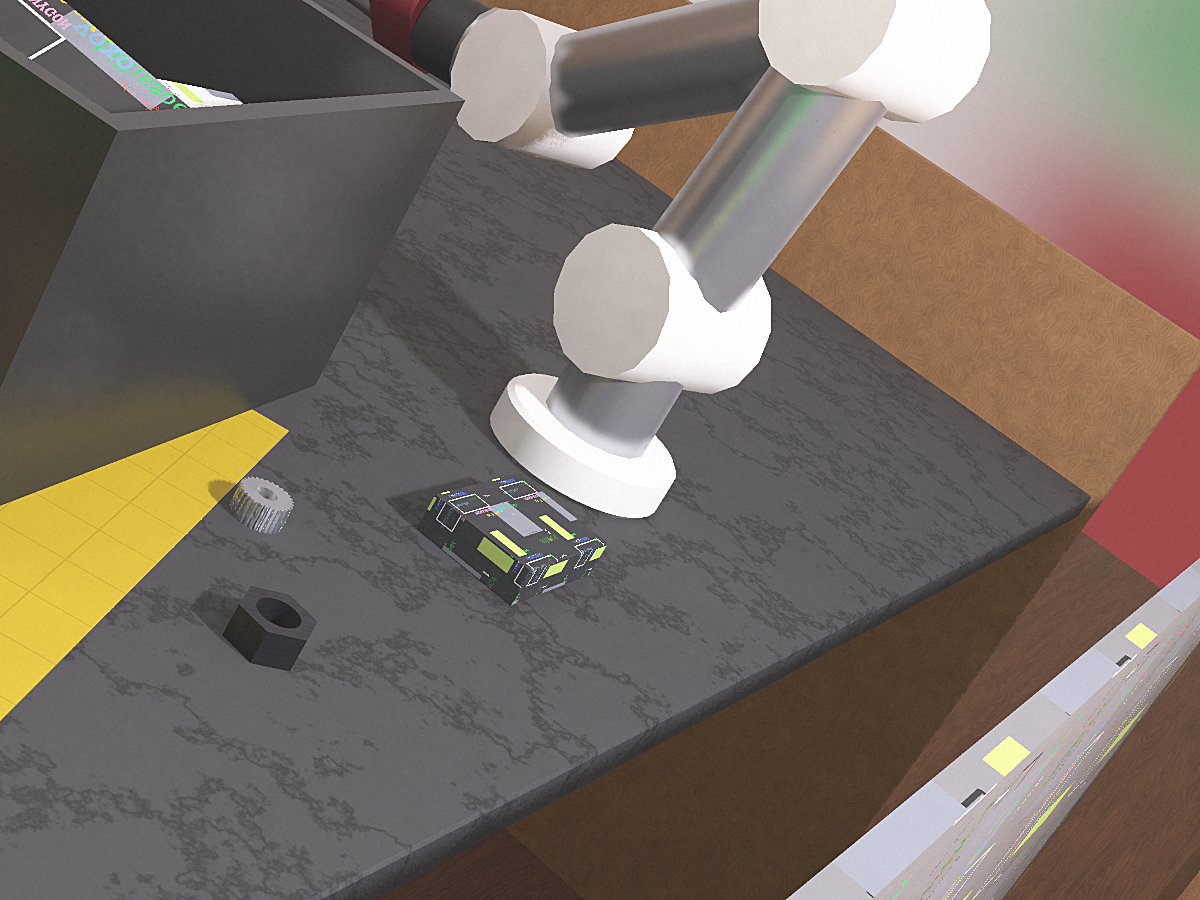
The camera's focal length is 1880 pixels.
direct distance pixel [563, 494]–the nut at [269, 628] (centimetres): 41.1
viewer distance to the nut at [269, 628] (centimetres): 93.4
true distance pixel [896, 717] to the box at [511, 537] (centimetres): 116.8
